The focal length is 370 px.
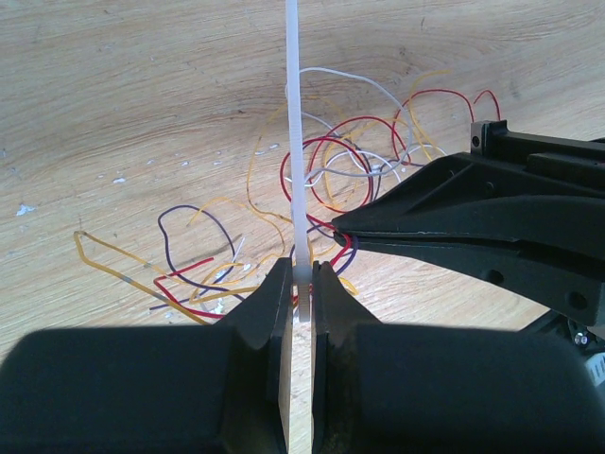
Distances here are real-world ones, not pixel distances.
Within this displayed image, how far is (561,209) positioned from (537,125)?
391 mm

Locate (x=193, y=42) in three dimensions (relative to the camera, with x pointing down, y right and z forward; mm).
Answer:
(-156, -92, 309)

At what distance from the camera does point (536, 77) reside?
1.491ft

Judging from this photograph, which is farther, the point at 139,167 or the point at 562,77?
the point at 562,77

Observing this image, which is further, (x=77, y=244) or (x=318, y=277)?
(x=77, y=244)

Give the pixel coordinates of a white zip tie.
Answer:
(295,142)

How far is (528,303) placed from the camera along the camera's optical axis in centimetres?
45.1

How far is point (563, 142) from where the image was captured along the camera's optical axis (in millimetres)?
160

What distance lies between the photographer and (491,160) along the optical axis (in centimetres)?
18.9

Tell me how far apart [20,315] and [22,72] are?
176 mm

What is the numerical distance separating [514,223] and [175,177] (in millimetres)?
248

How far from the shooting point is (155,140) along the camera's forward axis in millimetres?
298

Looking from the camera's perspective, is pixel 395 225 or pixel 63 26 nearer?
pixel 395 225

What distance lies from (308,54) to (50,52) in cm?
20.9

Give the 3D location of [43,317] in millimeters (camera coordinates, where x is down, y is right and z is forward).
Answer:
(66, -192, 271)

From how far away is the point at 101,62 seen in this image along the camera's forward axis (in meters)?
0.284

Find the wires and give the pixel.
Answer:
(326, 165)

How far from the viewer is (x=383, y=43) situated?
0.376m

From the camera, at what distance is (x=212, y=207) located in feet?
1.033
